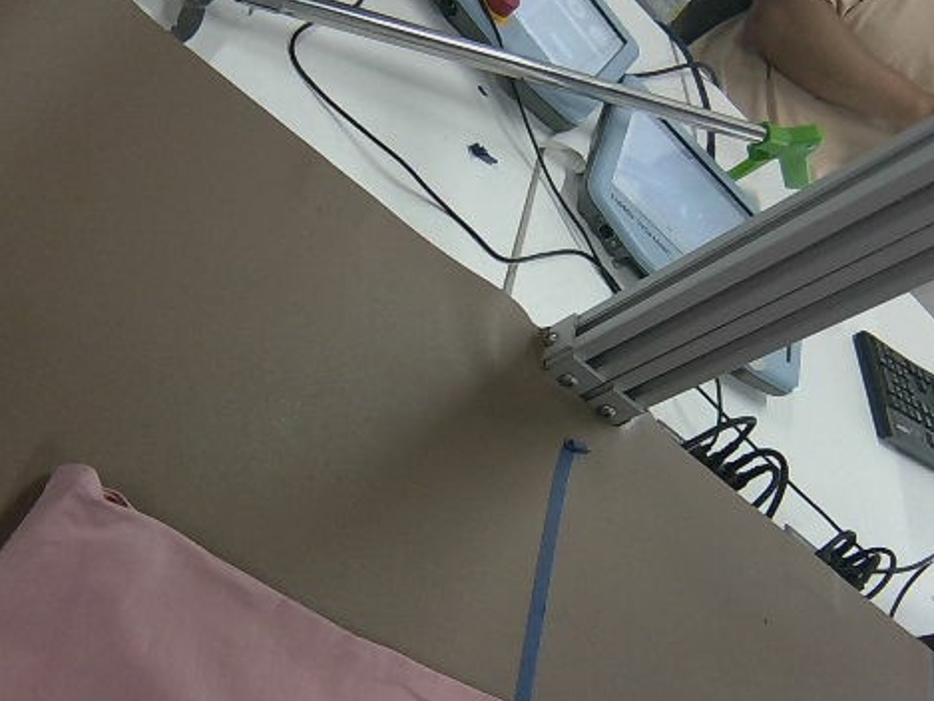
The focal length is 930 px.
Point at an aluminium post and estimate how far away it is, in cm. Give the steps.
Pixel: (773, 267)
Endpoints: (790, 195), (856, 314)
Span in pixels = sqrt((856 - 790)^2 + (314 - 195)^2) = 136 px
Real span: about 6.4 cm
Depth = focal length * real span / span in pixels = 930 * 6.4 / 136 = 43.8 cm
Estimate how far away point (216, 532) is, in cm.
35.8
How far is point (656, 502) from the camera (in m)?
0.551
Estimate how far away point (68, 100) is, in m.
0.391
